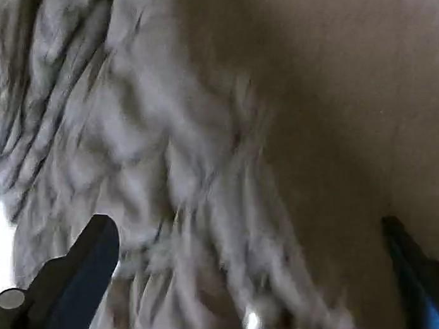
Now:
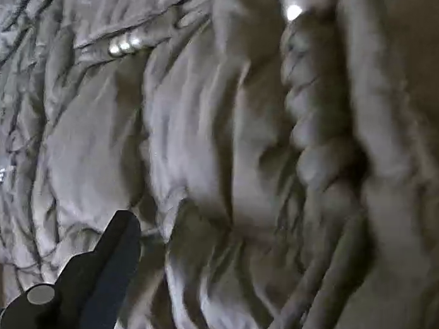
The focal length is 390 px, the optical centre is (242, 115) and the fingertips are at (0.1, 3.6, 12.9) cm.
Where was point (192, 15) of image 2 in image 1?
[156, 258]
